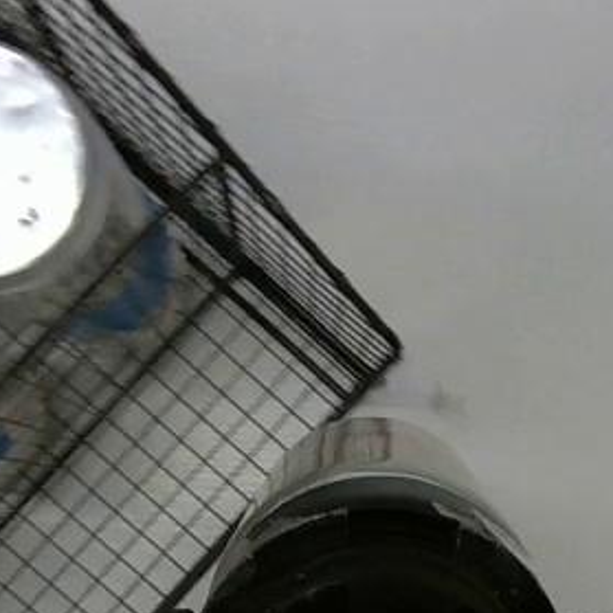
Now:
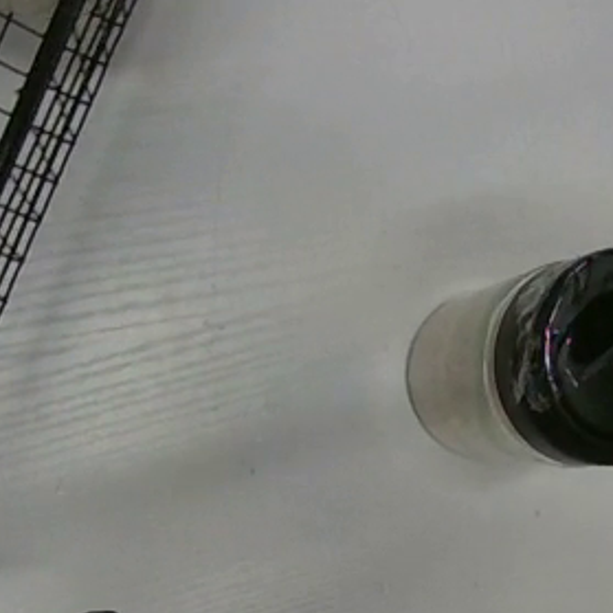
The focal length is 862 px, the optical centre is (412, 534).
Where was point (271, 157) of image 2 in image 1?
hidden
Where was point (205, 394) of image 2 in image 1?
out of view
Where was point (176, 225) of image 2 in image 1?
out of view
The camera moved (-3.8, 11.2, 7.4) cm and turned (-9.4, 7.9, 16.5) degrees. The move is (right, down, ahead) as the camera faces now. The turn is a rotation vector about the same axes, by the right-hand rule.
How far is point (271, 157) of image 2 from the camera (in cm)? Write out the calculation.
Match in image 1: hidden, so can't triangulate
Depth ~ 31.0 cm
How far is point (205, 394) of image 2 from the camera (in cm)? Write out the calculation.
Match in image 1: out of view, so can't triangulate
Depth ~ 31.3 cm
